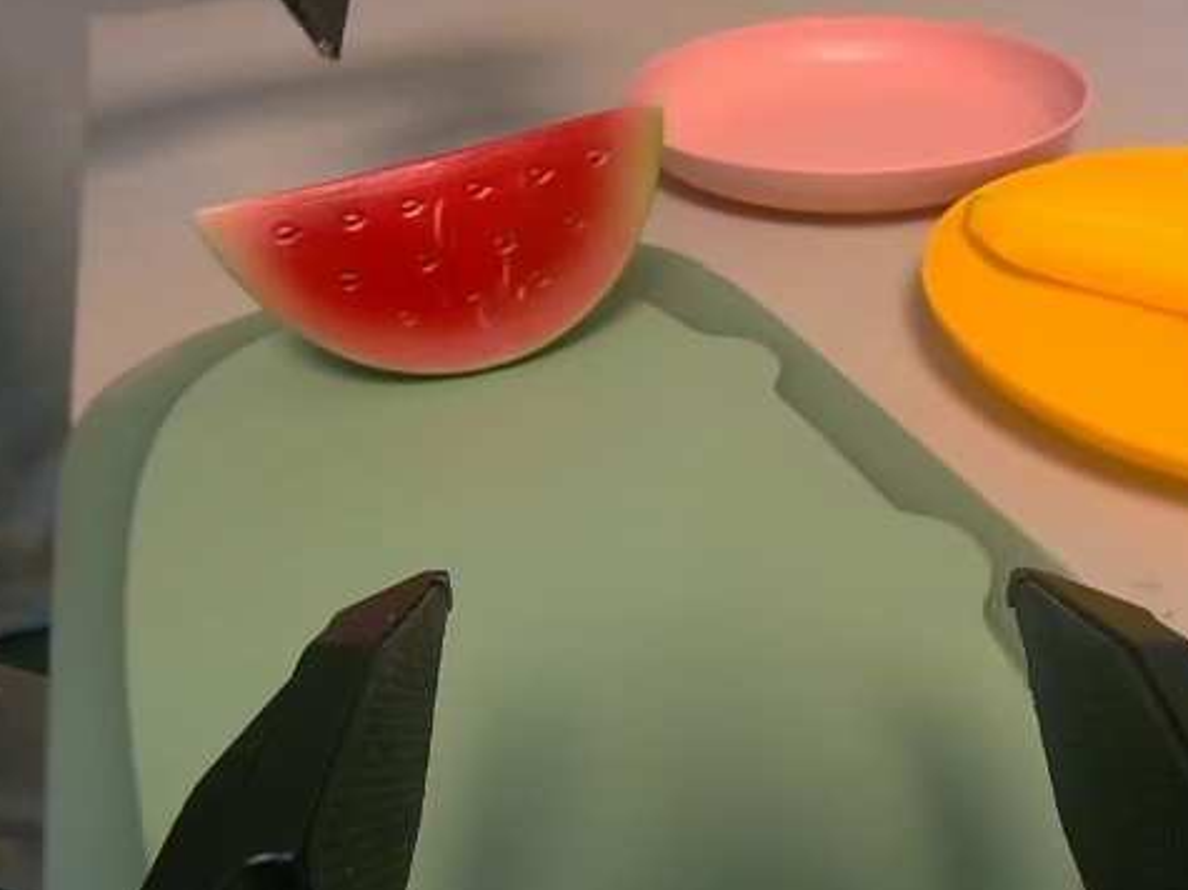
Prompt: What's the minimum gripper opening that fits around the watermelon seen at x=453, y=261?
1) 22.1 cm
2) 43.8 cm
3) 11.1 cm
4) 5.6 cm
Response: 4) 5.6 cm

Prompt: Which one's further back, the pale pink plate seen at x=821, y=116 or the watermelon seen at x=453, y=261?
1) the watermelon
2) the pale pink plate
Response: 2) the pale pink plate

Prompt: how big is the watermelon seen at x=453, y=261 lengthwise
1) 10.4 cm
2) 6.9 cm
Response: 1) 10.4 cm

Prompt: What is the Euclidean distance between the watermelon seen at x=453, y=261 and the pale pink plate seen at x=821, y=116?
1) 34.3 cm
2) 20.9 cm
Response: 2) 20.9 cm

